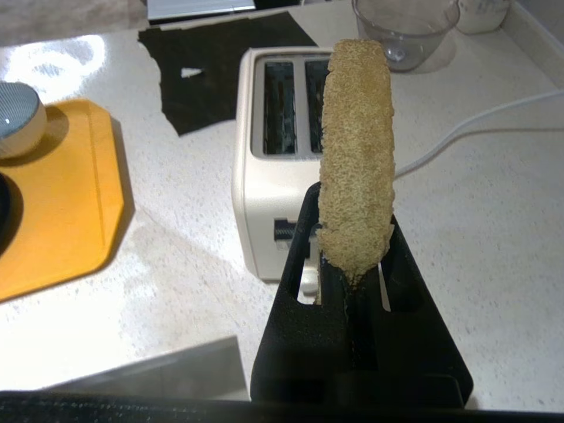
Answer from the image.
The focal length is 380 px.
### Depth estimate for pixel (x=114, y=151), please. Report lengths in m. Format: JSON
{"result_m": 0.510}

### I want to know how far pixel (x=59, y=221) is from the camera. Report lengths in m. Format: JSON
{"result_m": 0.482}

### What is the Euclidean distance between pixel (x=215, y=171) and pixel (x=123, y=249) in m? Format: JSON
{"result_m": 0.154}

### Can you tell me which is farther away, pixel (x=123, y=249) or pixel (x=198, y=363)? Format: JSON
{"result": "pixel (x=123, y=249)"}

